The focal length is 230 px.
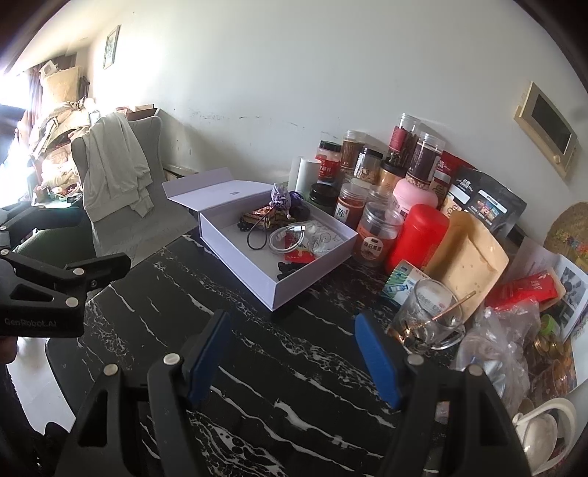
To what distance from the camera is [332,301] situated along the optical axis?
37.4 cm

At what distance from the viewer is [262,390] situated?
0.791ft

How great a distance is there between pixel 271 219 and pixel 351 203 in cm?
17.3

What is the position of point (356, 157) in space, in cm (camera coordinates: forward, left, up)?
(53.6, -16.7, 25.1)

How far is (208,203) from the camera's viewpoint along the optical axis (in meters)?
0.443

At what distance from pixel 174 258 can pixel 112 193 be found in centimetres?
64.4

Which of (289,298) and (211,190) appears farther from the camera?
(211,190)

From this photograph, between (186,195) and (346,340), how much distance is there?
0.515 meters

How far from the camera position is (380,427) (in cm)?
21.2

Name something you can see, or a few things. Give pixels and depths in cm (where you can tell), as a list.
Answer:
- spoon (453, 306): 25.9 cm
- purple pouch (279, 198): 44.5 cm
- white cable (284, 238)
- open white box (238, 257): 34.7 cm
- black marble table (257, 367): 26.5 cm

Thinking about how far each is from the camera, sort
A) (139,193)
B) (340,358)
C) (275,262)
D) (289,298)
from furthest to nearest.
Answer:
(139,193) > (275,262) > (289,298) > (340,358)

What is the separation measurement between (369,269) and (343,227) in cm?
10.3

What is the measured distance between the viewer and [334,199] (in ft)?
1.702

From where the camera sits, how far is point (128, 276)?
0.327m

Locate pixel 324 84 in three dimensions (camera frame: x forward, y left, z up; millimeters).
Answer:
(508, -92, 485)

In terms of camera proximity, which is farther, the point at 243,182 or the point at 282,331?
the point at 243,182

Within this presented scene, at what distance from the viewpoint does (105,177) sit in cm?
63.3

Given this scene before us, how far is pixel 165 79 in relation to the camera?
2.419 ft
